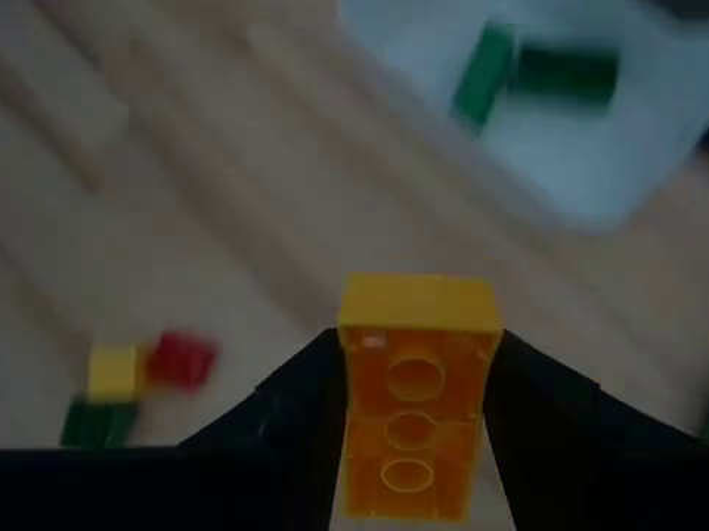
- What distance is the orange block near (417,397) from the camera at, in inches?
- 4.0 inches.
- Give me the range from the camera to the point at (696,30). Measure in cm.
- 26.5 centimetres.
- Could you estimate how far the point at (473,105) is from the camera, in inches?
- 11.7 inches.
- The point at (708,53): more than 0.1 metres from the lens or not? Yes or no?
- Yes.
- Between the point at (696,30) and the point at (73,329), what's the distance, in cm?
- 43.4 centimetres.
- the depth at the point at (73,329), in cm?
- 33.4 centimetres.
